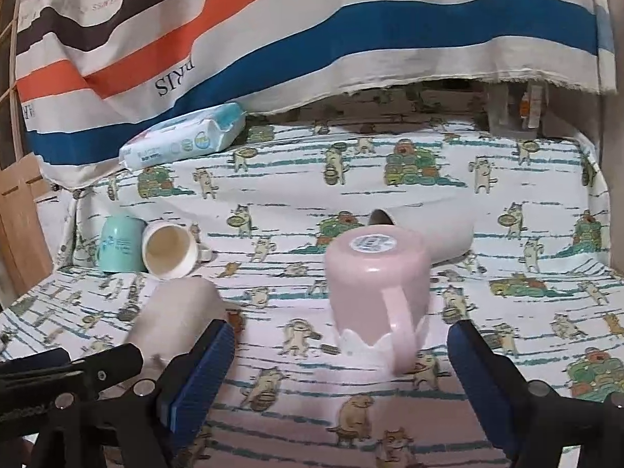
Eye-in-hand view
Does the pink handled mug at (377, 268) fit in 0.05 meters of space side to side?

no

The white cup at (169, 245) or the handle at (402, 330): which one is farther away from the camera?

the white cup

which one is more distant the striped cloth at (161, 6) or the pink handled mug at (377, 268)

the striped cloth

